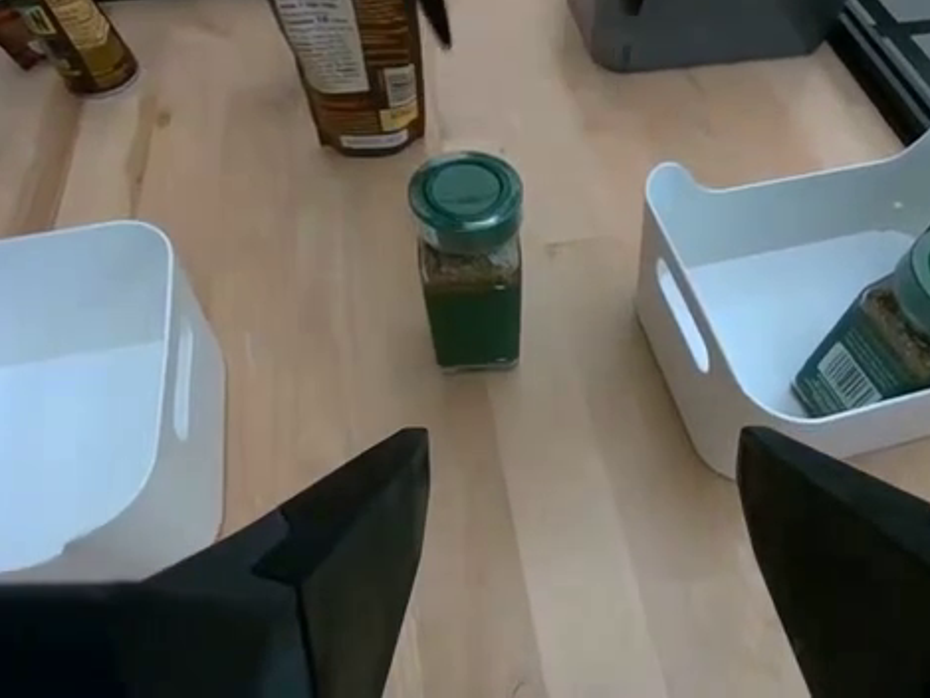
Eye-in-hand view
### Could you tell me the width of the green-lidded spice jar?
1.6in or so.

